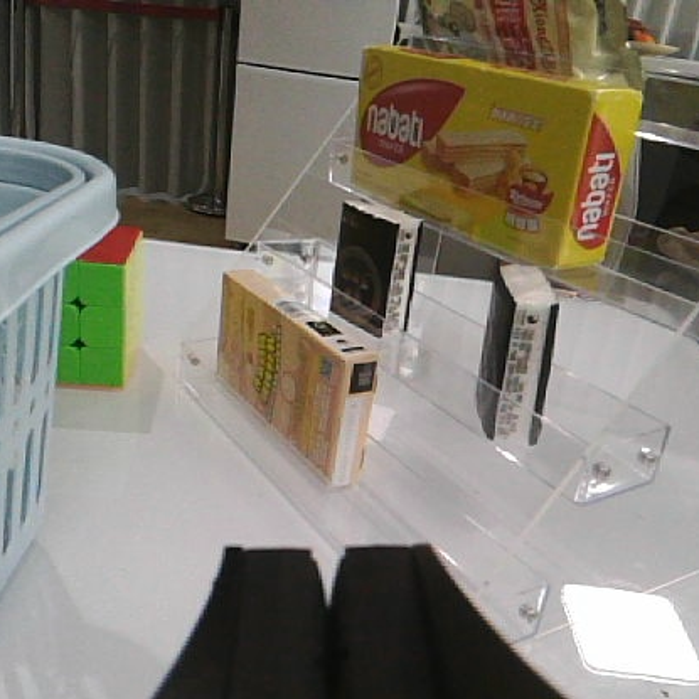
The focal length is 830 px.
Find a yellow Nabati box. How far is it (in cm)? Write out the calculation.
Pixel: (496, 142)
Endpoints: (475, 236), (505, 67)
Size in the image = √((505 − 475)² + (236 − 67)²) = 172 px
Real size ≈ 9.1 cm
Depth = focal length × real size / size in the image = 830 × 9.1 / 172 = 43.9 cm
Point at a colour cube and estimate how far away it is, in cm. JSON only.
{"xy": [101, 307], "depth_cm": 54.4}
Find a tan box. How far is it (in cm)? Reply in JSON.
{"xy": [293, 373], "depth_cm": 49.5}
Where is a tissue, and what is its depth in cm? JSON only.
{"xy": [373, 266], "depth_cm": 50.1}
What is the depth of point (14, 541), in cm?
37.0
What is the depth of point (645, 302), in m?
0.408
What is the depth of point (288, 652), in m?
0.089
